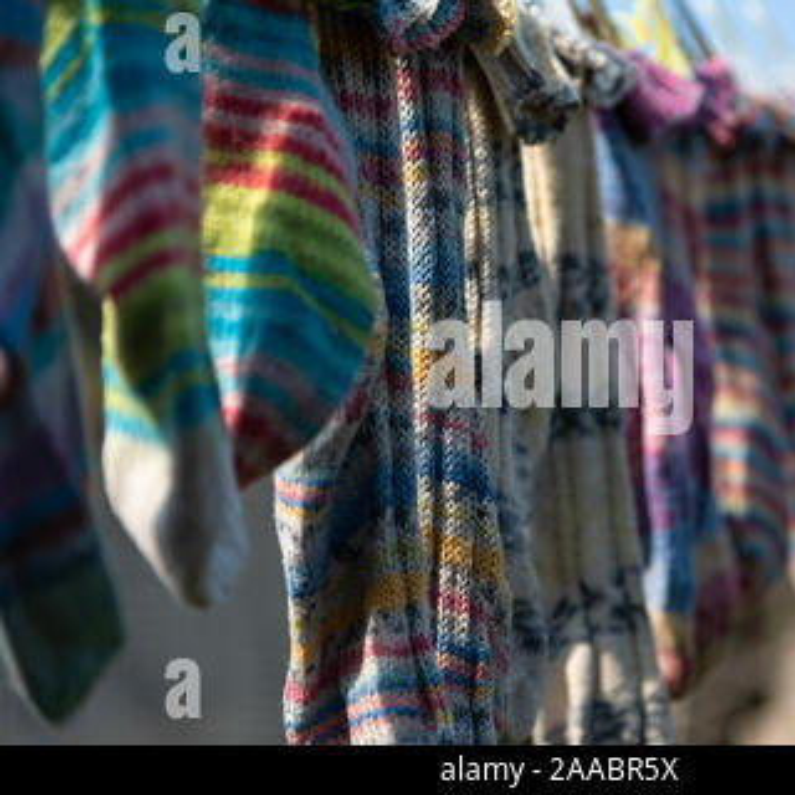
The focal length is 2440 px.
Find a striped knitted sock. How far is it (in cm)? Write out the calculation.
Location: (453, 426)
Endpoints: (423, 53), (478, 739)
Size in pixels = √((478 − 423)² + (739 − 53)²) = 688 px
Actual size ≈ 32.9 cm
Depth = focal length × actual size / size in pixels = 2440 × 32.9 / 688 = 116.7 cm
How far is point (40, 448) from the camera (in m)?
0.95
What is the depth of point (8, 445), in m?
0.94
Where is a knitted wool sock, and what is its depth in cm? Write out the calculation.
Location: (590, 490)
Endpoints: (575, 68), (604, 739)
Size in pixels = √((604 − 575)² + (739 − 68)²) = 672 px
Actual size ≈ 36.2 cm
Depth = focal length × actual size / size in pixels = 2440 × 36.2 / 672 = 131.4 cm
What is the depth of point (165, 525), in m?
0.98
